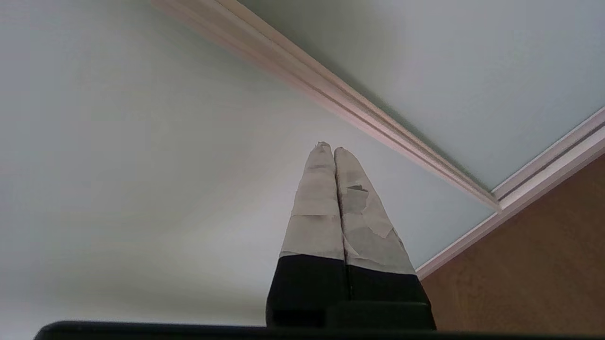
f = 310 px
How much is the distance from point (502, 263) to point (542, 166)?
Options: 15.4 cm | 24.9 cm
24.9 cm
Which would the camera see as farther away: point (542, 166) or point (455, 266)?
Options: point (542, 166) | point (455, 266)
point (455, 266)
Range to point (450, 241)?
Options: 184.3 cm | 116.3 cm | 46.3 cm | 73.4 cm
73.4 cm
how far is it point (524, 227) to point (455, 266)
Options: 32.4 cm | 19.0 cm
19.0 cm
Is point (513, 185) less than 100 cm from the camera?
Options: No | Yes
Yes
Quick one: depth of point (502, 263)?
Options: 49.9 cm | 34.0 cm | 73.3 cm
73.3 cm
